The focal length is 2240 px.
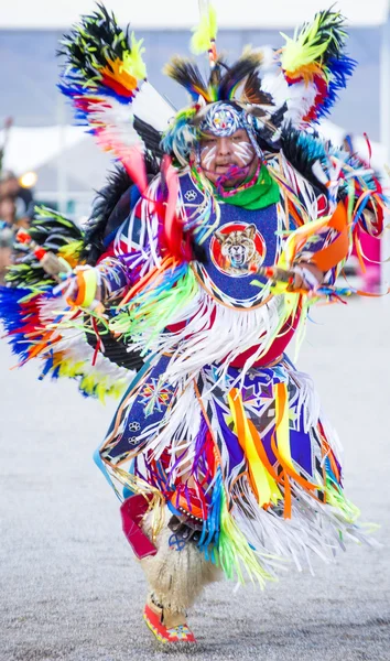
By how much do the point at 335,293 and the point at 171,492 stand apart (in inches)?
32.0

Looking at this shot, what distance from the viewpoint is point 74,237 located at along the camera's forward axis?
6.83m

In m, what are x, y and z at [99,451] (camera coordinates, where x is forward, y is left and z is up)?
(6.51, 0.28, -0.35)

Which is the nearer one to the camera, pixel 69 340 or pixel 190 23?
pixel 69 340

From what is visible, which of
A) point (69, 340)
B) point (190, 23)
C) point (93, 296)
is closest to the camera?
point (93, 296)

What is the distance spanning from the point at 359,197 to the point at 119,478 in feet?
3.54

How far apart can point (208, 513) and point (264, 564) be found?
0.69 ft

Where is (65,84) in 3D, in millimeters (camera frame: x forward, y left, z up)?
(6528, 378, 719)

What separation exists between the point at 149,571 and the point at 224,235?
98cm

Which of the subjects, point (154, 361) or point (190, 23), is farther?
point (190, 23)

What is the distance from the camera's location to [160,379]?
6.48 meters

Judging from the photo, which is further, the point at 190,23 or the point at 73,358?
the point at 190,23

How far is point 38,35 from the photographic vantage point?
3000 centimetres

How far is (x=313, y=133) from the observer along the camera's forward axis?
6592 millimetres

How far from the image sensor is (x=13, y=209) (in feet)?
31.4

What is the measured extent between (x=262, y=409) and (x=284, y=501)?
27 cm

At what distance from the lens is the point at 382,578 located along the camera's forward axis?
763cm

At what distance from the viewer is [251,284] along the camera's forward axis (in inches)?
251

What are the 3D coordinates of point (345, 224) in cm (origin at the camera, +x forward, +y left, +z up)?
(622, -42, 30)

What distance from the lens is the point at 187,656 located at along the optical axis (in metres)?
6.12

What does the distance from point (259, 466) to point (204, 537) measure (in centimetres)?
25

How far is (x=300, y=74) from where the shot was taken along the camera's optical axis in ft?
21.6

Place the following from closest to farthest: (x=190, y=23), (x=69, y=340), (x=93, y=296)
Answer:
(x=93, y=296) → (x=69, y=340) → (x=190, y=23)
